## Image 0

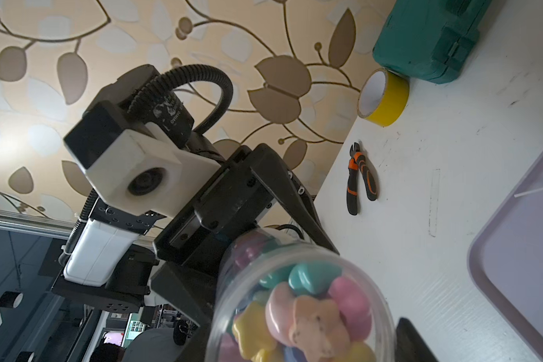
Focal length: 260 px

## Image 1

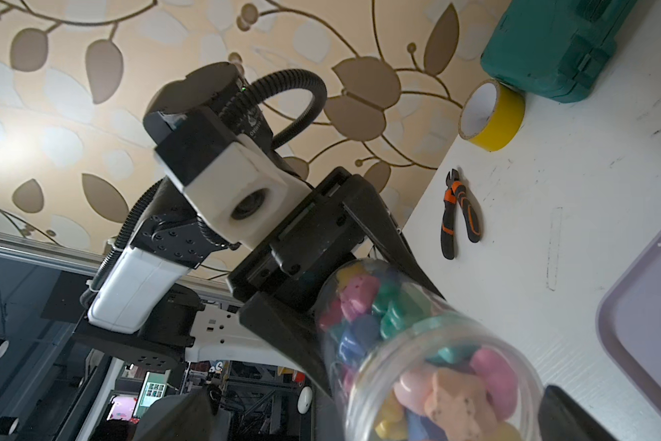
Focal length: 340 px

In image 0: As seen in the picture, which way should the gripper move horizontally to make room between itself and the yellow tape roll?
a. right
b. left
b
